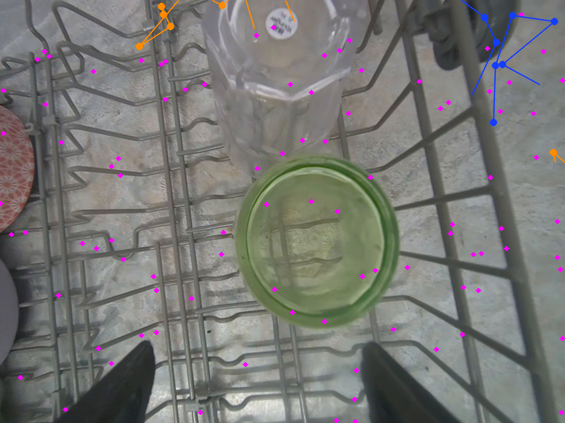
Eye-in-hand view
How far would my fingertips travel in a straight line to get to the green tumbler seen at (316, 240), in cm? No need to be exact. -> 11 cm
